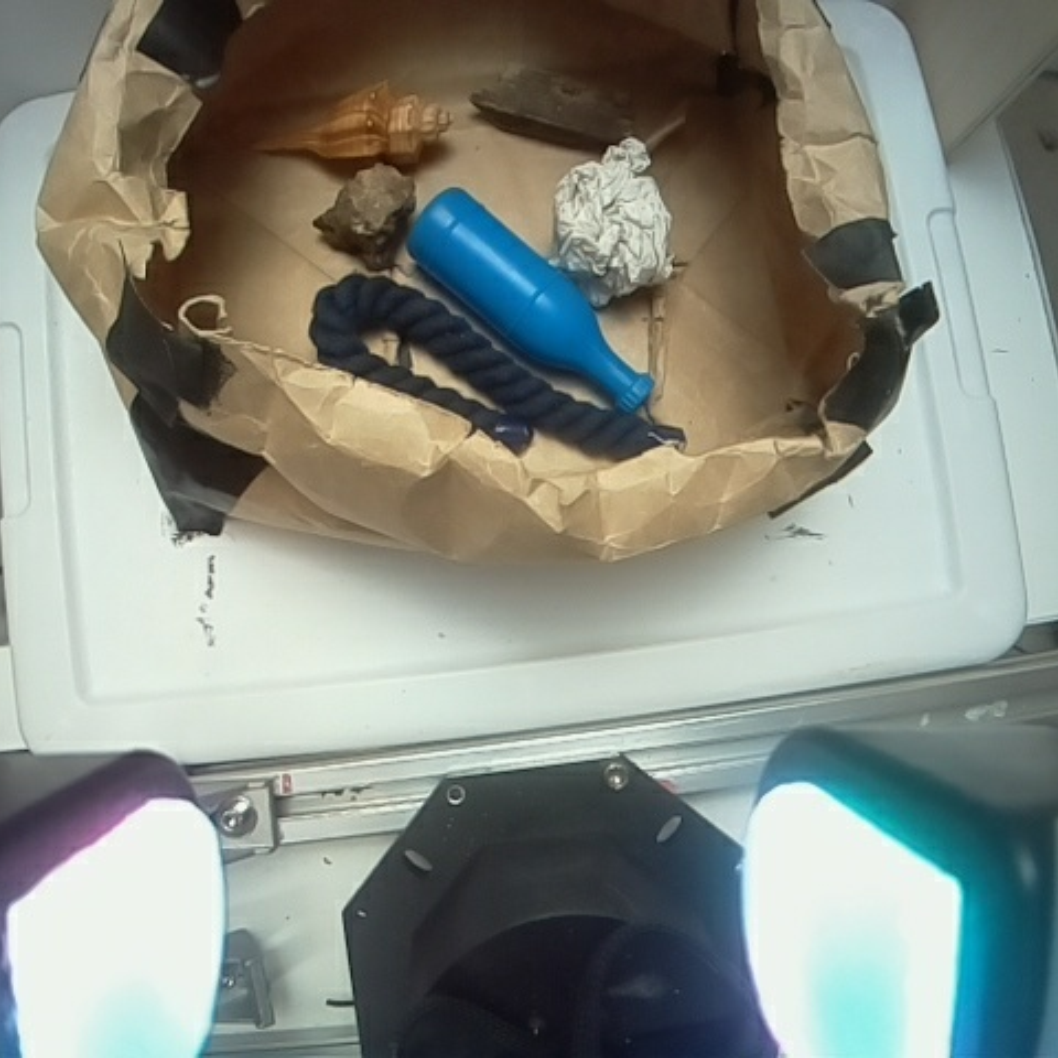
Query: Not the length, the width: how wide is the white paper (centimetres)?
Result: 4.3 cm
Query: Please work out how wide the blue bottle is. [centimetres]
Result: 3.2 cm
Query: Roughly how long would you say the blue bottle is (centimetres)?
Result: 11.4 cm
Query: Depth to the blue bottle, please. [centimetres]
Result: 27.7 cm
Query: Guess how far the white paper is from the lens. [centimetres]
Result: 27.0 cm
Query: which one is more distant the white lid or the brown paper-lined basket
Result: The white lid
